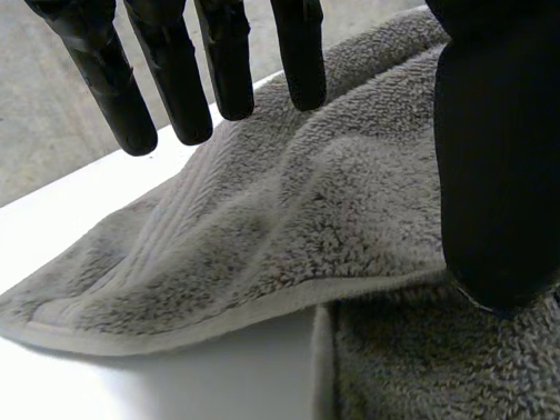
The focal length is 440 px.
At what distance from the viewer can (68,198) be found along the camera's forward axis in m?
0.460

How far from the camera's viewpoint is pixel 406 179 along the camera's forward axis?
6.36 inches

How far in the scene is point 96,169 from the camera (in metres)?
0.535

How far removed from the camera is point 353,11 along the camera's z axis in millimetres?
794

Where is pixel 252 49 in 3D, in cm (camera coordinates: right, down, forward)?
(-4.2, -25.1, 69.0)

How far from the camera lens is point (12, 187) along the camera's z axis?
0.536m

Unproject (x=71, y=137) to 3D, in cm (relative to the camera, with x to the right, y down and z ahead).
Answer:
(-26.3, -9.2, 56.5)

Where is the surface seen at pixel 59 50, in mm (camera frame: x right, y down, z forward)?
(-267, -193, 543)

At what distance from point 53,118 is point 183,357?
19.70 inches

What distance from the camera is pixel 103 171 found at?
1.690 ft

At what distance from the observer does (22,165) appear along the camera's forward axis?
1.769ft

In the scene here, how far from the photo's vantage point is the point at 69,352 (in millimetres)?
184

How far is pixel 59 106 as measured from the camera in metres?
0.552
